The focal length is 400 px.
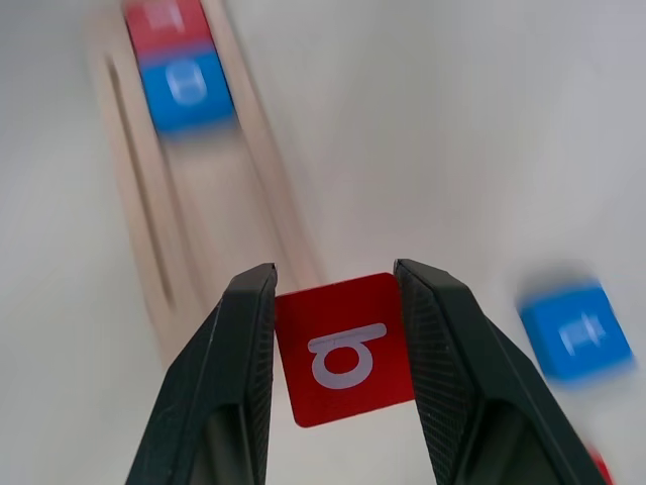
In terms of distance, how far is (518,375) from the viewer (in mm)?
61

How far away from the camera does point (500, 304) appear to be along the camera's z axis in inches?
6.08

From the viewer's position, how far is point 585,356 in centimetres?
14.1

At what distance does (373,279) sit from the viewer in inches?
3.88

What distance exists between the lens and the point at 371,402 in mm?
99

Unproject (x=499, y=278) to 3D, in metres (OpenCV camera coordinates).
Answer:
(0.072, 0.014, 0.156)

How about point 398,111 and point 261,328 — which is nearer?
point 261,328

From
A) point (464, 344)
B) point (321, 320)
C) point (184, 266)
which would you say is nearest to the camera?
point (464, 344)

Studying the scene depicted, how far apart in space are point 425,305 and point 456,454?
0.026 m

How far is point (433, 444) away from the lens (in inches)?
3.00

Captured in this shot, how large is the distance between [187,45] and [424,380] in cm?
15.2

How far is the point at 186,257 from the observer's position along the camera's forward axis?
150mm

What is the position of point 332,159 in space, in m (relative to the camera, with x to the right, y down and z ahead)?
(0.006, -0.035, 0.166)

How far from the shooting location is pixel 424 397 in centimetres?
8.0

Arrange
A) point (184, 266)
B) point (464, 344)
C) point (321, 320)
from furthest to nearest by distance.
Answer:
point (184, 266), point (321, 320), point (464, 344)

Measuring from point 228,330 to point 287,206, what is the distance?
96 millimetres

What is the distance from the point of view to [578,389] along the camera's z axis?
14.4 centimetres

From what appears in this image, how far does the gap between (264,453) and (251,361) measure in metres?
0.023

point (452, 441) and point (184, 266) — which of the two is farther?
point (184, 266)

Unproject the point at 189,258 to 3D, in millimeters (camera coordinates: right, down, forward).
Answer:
(-48, 6, 150)

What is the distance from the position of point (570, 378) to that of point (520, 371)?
10.2cm

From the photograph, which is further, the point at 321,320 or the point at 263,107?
the point at 263,107

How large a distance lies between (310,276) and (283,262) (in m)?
0.012
